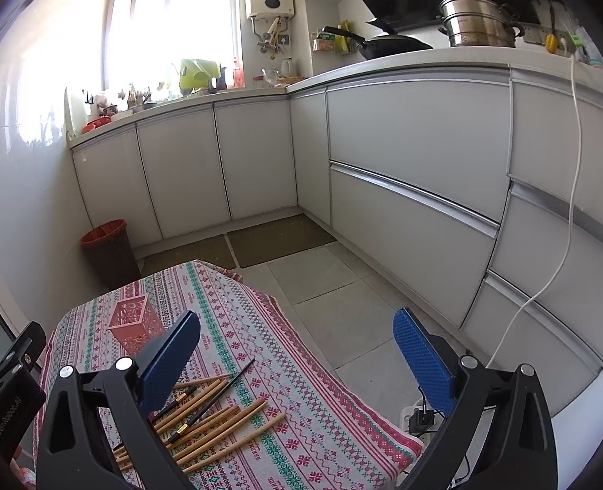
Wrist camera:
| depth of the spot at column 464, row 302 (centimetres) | 51.4 |
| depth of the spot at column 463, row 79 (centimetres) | 33.0 |
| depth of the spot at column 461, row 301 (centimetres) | 52.2 |
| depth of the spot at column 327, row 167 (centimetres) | 99.3 |
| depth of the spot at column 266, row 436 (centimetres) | 23.9 |
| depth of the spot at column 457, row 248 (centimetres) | 50.7 |
